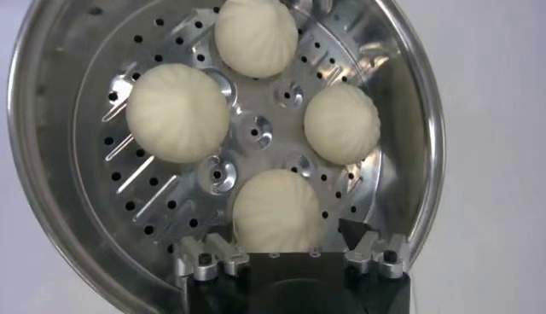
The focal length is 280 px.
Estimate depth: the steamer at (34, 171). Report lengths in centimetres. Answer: 14.1 centimetres.
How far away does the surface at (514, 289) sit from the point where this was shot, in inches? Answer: 14.1 inches.
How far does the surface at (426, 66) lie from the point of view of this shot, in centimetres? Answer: 25.1 centimetres.
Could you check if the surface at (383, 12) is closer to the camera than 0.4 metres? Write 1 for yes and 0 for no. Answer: 1
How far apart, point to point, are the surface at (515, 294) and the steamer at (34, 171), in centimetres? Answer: 51.1 centimetres.
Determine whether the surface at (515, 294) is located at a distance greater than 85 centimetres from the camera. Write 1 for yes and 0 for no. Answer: 0
